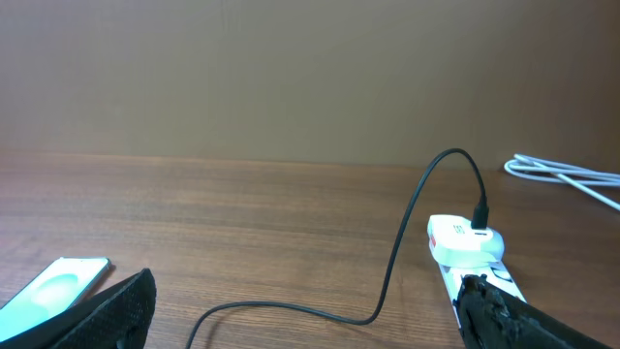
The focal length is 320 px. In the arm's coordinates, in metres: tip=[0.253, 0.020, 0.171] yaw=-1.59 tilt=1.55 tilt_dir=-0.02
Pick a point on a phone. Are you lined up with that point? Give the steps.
Phone: at (70, 276)
Spot straight below the gripper: below the picture
Offset right in the picture ≈ -0.262 m
Offset up in the picture ≈ 0.188 m
Picture right, in the arm's axes = (cos(yaw), sin(yaw)) = (cos(-1.59), sin(-1.59)) = (-0.019, -1.000)
Picture up, in the arm's axes = (-sin(yaw), cos(yaw)) = (1.000, -0.019)
Move = offset right × picture right + offset up × picture up = -0.262 × (-0.019, -1.000) + 0.188 × (1.000, -0.019) = (0.193, 0.258) m
New position = tip + move = (0.253, 0.020) + (0.193, 0.258) = (0.446, 0.278) m
Length of the move = √(0.193² + 0.258²) = 0.322 m
Lined up (within 0.02 m)? 0.322 ≥ 0.02, so no
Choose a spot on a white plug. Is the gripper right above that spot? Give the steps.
White plug: at (466, 247)
Spot straight below the gripper: below the picture
Offset right in the picture ≈ 0.165 m
Offset up in the picture ≈ 0.190 m
Picture right, in the arm's axes = (cos(yaw), sin(yaw)) = (cos(-1.59), sin(-1.59)) = (-0.019, -1.000)
Picture up, in the arm's axes = (-sin(yaw), cos(yaw)) = (1.000, -0.019)
Move = offset right × picture right + offset up × picture up = 0.165 × (-0.019, -1.000) + 0.190 × (1.000, -0.019) = (0.187, -0.169) m
New position = tip + move = (0.253, 0.020) + (0.187, -0.169) = (0.440, -0.149) m
Length of the move = √(0.187² + (-0.169)²) = 0.252 m
Lined up (within 0.02 m)? 0.252 ≥ 0.02, so no
